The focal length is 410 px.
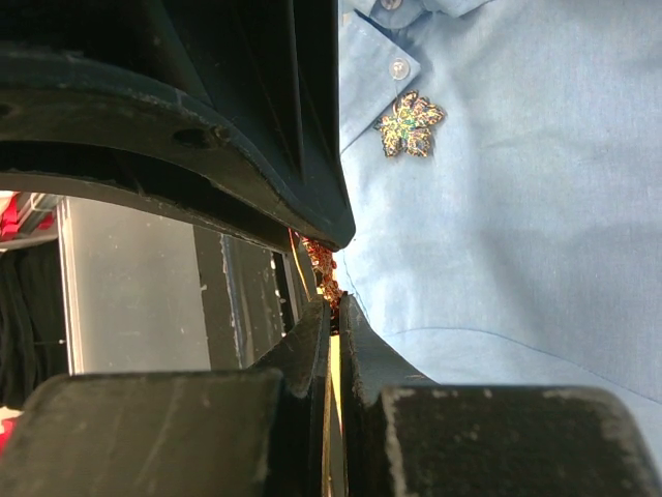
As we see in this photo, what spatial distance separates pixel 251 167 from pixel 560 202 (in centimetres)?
16.0

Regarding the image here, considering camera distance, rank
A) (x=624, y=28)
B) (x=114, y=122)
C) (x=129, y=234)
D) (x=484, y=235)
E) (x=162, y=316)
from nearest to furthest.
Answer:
(x=114, y=122)
(x=624, y=28)
(x=484, y=235)
(x=162, y=316)
(x=129, y=234)

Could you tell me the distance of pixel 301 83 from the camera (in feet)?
0.38

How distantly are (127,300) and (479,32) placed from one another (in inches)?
19.58

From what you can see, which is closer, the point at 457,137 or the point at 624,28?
the point at 624,28

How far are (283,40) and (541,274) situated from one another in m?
0.16

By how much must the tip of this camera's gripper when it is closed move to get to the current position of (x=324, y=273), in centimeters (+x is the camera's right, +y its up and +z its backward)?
(-0.4, 1.2, 1.3)

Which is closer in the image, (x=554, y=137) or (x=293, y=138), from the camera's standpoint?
(x=293, y=138)

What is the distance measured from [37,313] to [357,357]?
103.9 centimetres

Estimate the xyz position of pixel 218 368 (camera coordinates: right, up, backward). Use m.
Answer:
(-0.115, -0.107, -0.386)

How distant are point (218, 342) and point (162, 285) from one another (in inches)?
4.77

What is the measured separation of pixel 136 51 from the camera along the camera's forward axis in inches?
2.39

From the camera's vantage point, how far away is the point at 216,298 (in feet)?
1.27

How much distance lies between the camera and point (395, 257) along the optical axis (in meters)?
0.25

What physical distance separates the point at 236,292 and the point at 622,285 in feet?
0.95

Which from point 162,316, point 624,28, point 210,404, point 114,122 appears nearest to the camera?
point 210,404

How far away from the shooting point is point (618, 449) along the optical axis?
0.03m

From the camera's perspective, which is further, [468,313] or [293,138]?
[468,313]

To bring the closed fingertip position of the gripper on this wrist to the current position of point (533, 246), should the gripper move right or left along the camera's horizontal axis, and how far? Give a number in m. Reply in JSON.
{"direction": "right", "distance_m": 0.096}

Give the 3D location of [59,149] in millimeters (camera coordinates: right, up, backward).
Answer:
(-58, 22, -84)

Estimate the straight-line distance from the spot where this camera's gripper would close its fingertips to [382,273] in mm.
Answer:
114

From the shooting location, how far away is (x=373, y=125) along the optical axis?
0.25 meters

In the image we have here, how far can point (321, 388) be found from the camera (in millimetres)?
71

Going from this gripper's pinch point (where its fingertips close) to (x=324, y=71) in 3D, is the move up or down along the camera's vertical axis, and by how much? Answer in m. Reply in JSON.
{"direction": "up", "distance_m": 0.069}

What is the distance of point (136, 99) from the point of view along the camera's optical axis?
0.05m

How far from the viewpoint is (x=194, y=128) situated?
6.8 centimetres

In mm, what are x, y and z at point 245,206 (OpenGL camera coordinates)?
(-30, 15, -129)
